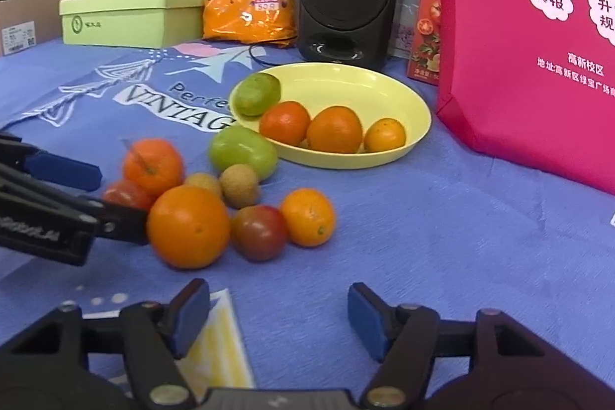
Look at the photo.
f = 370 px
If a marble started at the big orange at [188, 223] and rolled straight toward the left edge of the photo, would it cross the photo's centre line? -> no
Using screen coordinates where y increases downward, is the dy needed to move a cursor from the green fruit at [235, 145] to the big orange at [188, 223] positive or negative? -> positive
